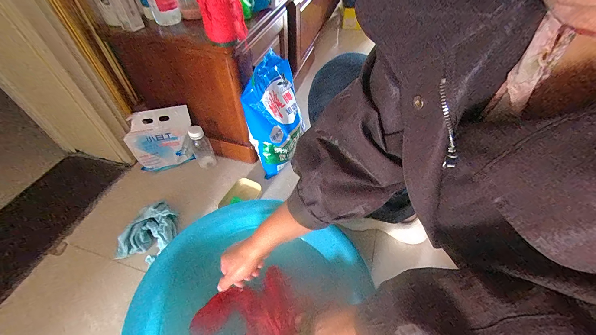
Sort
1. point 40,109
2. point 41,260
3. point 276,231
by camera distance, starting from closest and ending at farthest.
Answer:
point 276,231, point 41,260, point 40,109

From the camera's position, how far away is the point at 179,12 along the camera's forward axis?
68.3cm

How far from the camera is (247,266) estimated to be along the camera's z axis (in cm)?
41.9

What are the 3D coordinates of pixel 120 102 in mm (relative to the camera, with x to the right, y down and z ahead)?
(-531, -195, 754)

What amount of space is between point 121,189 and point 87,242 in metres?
0.18

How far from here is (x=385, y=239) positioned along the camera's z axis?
26.38 inches

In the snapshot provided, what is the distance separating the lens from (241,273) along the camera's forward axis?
0.42 metres

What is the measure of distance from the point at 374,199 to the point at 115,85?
2.598ft

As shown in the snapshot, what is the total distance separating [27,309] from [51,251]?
0.14 meters

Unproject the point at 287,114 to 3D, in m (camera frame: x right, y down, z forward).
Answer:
(-0.032, -0.159, 0.756)

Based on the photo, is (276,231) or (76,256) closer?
(276,231)

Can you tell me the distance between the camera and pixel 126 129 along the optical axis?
771mm

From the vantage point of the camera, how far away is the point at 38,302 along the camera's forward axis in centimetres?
57.5

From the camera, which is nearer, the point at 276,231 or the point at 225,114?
the point at 276,231

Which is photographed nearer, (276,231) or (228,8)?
(276,231)

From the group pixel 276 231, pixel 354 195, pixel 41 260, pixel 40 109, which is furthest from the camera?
pixel 40 109

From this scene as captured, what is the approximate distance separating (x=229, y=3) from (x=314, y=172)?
42.0cm

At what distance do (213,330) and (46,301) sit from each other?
0.44m

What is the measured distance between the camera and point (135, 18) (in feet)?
2.10

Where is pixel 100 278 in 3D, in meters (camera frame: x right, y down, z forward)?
(-0.481, 0.270, 0.615)

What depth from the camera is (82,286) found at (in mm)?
605

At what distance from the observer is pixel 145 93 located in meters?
0.80

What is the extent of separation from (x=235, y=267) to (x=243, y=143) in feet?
1.52
